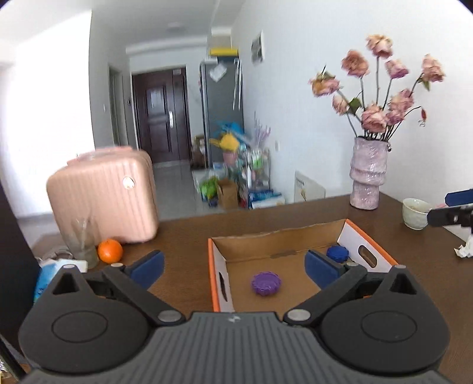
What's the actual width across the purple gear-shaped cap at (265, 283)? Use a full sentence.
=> The physical width of the purple gear-shaped cap at (265, 283) comes out to 5.6 cm.
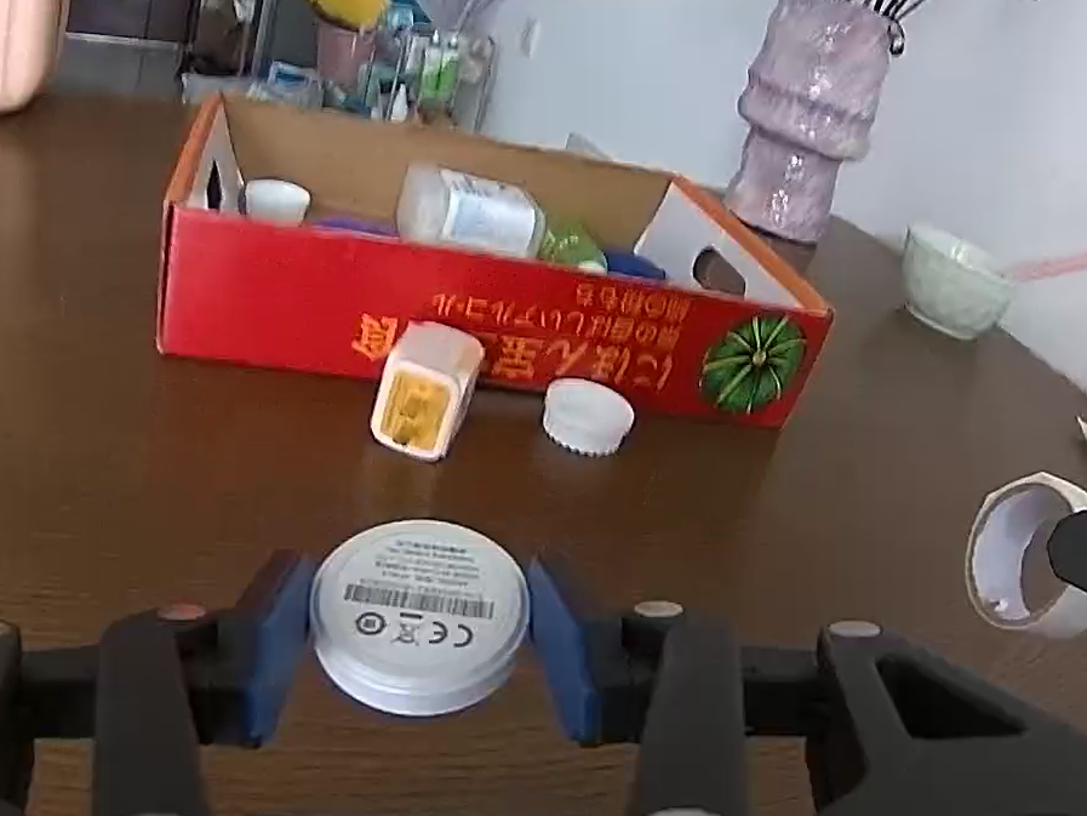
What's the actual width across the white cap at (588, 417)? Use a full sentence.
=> The physical width of the white cap at (588, 417) comes out to 4.0 cm.
